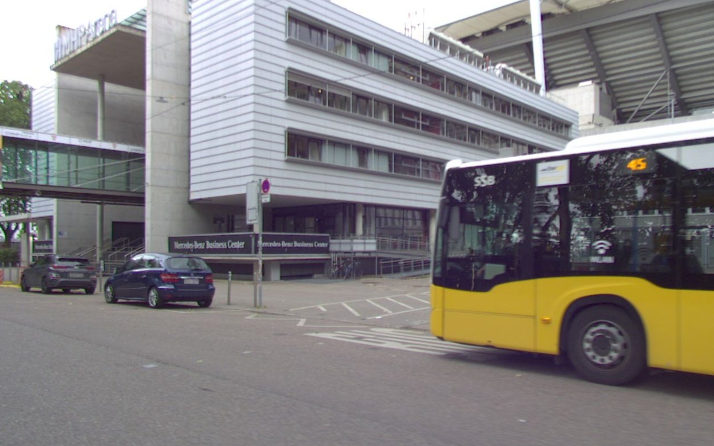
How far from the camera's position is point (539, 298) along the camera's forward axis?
279 inches

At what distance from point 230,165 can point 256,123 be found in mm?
2628

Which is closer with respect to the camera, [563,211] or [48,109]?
[563,211]

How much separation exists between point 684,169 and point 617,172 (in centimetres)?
73

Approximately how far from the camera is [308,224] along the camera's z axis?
35113mm

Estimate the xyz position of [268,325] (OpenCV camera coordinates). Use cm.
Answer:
(-191, 217, 1225)

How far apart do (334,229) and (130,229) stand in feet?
68.4

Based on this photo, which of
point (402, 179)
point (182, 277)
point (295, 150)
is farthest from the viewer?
point (402, 179)

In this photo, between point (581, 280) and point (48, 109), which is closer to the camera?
point (581, 280)

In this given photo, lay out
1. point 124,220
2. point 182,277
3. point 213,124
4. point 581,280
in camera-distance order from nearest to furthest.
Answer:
point 581,280, point 182,277, point 213,124, point 124,220

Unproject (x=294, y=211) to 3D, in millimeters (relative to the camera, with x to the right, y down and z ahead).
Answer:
(-4273, -798, 39021)

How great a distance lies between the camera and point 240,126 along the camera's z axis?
90.7 ft

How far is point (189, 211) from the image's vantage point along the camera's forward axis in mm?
33400

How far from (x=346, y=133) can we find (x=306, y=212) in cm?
634

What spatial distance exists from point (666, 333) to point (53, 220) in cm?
4932

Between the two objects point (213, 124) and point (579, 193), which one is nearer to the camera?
point (579, 193)

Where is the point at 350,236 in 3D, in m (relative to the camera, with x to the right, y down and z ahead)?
(-0.42, 0.83, 35.56)

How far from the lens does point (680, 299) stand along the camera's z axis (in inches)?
234

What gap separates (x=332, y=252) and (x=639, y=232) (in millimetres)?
23835

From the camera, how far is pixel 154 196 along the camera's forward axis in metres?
32.0

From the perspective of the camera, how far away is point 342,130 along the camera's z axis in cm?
3111

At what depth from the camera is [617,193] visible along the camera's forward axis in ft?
27.9

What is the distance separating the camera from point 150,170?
105ft
